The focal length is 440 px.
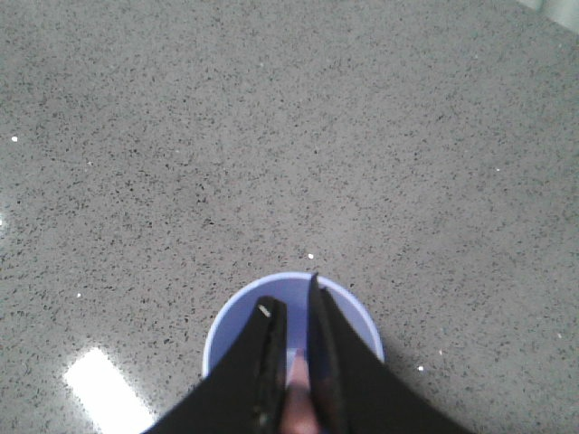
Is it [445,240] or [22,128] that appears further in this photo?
[22,128]

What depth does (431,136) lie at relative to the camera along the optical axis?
1.271 ft

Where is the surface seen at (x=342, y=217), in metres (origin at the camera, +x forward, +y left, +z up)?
(0.348, -0.044, -0.009)

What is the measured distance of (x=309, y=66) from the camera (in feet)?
1.402

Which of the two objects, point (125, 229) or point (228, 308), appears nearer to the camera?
point (228, 308)

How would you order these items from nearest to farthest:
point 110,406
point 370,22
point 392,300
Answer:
point 110,406
point 392,300
point 370,22

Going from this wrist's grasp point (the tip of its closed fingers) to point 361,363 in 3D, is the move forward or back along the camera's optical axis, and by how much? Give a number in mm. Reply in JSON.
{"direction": "back", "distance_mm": 36}

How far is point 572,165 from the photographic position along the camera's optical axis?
0.375 meters

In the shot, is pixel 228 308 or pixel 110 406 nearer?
pixel 228 308

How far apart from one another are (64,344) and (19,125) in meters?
0.202

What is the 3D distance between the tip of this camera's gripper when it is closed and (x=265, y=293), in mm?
100

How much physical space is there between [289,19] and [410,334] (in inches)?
12.98

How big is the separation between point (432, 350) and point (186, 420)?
0.881 feet

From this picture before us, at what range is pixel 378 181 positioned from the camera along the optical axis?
365mm

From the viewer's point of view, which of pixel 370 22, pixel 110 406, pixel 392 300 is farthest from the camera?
pixel 370 22

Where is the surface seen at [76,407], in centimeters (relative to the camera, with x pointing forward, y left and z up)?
(28.0, 13.1, -12.5)

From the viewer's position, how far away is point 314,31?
451 millimetres

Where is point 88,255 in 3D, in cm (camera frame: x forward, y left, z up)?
(33.0, 14.6, -3.6)

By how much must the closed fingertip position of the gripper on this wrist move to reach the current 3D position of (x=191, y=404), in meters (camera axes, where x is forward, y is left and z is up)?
(-0.048, 0.017, 0.002)

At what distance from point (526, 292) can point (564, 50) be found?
0.267 meters

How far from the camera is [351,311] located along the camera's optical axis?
20.6cm

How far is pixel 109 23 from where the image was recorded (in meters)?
0.453

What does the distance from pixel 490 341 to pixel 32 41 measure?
1.576ft

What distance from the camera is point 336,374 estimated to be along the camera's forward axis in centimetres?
7.6

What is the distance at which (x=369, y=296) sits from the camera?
0.317 m

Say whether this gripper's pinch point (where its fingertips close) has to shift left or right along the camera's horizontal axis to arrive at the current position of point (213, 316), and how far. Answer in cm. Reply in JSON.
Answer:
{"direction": "left", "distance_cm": 5.4}

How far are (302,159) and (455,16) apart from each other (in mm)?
242
